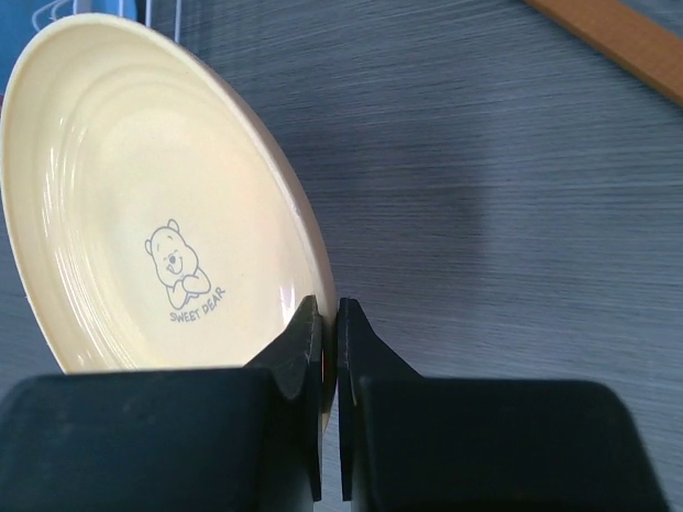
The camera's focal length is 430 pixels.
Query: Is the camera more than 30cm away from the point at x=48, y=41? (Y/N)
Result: N
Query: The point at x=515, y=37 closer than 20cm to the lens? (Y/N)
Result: N
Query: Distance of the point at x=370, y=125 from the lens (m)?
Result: 0.297m
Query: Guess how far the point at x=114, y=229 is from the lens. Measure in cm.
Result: 20.9cm
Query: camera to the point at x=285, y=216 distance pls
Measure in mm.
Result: 150mm
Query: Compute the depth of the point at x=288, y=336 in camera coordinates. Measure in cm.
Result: 10.2cm
